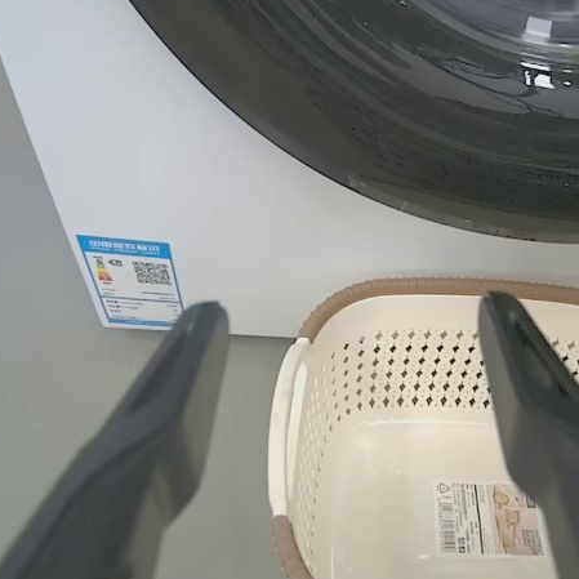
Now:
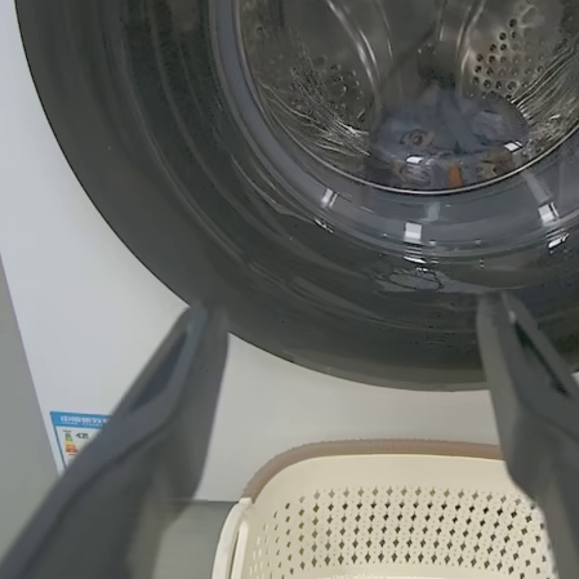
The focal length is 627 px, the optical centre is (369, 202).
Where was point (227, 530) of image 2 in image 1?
[285, 371]
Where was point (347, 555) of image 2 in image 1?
[407, 397]
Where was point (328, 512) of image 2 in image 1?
[389, 354]
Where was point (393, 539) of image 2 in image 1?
[459, 384]
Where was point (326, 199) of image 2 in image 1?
out of view
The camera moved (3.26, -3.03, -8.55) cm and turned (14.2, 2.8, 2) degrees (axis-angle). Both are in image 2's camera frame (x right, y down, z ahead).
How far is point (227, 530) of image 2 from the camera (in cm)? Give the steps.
In image 1: (285, 371)
Lens distortion: small
With the camera's turn undone = (285, 371) rotated by (-14.2, -2.8, -2) degrees = (252, 560)
Parallax in y = 560 - 530 = 30 px
Pixels from centre = 560 - 202 = 358 px
Depth = (focal length · move down - pixels from centre · move ahead) / parallax = (627 · (-3.03) - 358 · (-8.55)) / 30 = (-1899.81 - (-3060.9)) / 30 = 1161.09 / 30 = 38.7 cm
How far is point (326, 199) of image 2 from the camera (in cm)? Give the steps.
In image 1: out of view, so can't triangulate
Depth ≈ 40.6 cm
